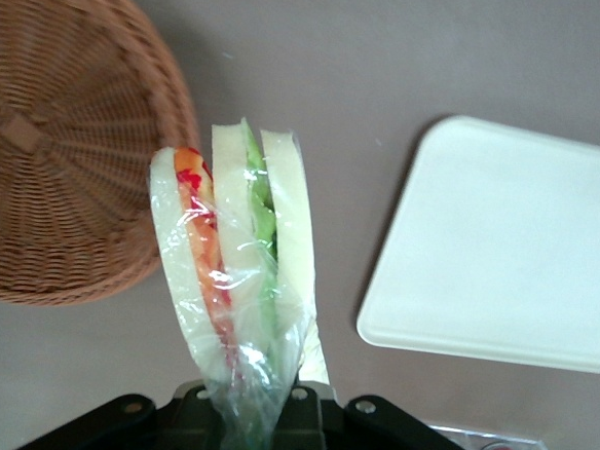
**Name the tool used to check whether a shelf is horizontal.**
A spirit level.

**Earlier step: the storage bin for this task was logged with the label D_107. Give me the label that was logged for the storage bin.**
The storage bin's label was logged as D_107.

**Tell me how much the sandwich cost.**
I can't tell the sandwich's price from the photo.

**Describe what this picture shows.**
A black gripper holds a sandwich in clear plastic wrap above a grey surface, with a round brown wicker basket on the left and a white tray-like object on the right.

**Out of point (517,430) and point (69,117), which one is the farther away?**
point (517,430)

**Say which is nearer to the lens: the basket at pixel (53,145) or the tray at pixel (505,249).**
the basket

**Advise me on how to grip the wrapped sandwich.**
Hold it gently with light, even pressure so the soft bread and filling aren't crushed.

